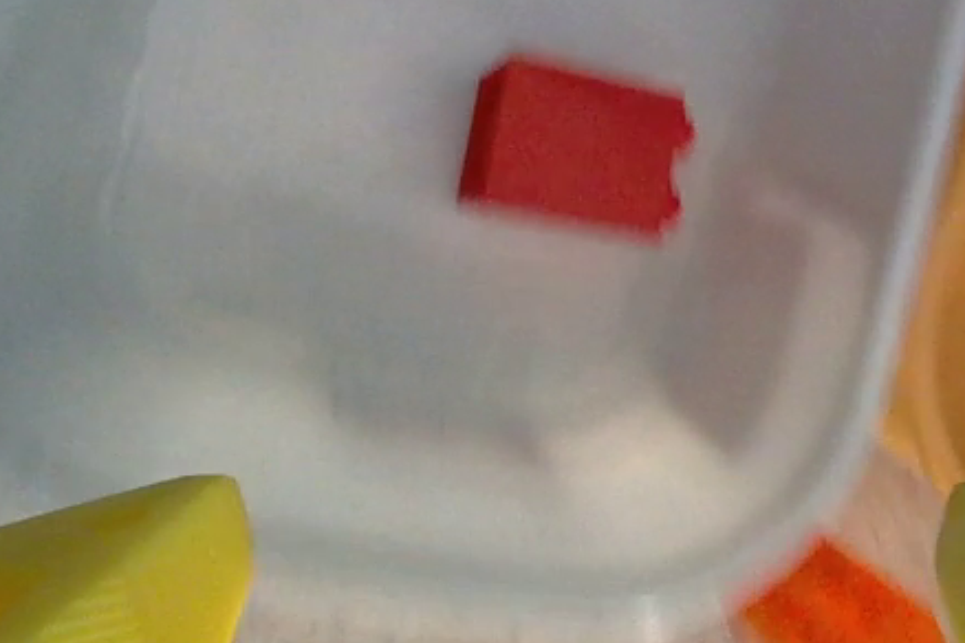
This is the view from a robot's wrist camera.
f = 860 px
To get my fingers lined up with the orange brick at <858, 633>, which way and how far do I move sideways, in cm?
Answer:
5.7 cm to the right
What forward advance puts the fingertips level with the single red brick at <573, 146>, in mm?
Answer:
91 mm
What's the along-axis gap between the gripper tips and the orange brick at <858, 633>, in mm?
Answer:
54 mm
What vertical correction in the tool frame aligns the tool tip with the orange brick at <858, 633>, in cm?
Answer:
8.9 cm down
